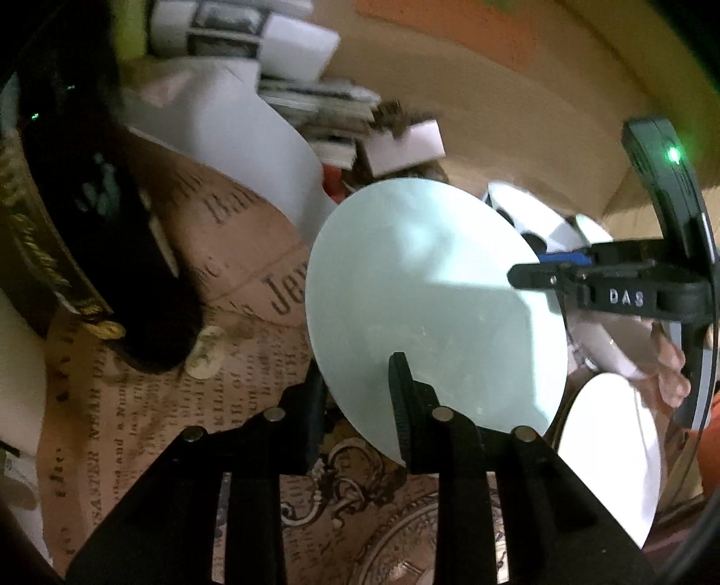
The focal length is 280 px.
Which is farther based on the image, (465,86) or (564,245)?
(564,245)

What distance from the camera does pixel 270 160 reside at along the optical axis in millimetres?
136

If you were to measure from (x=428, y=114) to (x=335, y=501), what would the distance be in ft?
1.127

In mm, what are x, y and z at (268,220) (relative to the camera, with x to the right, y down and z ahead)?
(-48, -38, 141)

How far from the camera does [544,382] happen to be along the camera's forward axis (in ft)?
0.484

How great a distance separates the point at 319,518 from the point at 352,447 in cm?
4.5

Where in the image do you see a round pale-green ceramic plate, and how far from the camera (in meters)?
(432, 306), 0.169 meters

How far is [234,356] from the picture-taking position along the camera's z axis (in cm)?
14.9

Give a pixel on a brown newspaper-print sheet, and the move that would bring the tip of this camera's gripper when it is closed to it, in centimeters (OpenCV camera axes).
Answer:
(149, 405), offset (-13.0, 3.7, -0.5)

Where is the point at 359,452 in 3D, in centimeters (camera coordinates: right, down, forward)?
(0.1, 8.7, 13.0)

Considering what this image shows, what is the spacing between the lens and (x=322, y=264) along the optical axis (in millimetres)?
141

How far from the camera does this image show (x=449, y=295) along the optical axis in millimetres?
175

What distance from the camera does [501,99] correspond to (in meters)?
0.234

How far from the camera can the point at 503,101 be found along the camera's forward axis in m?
0.237

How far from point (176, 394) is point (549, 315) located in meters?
0.253

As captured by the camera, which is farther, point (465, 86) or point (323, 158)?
point (465, 86)

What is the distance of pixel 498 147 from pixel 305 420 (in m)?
0.363

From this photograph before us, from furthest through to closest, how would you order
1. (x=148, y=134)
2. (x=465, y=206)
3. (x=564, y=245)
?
(x=564, y=245) → (x=465, y=206) → (x=148, y=134)

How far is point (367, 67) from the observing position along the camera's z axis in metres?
0.207
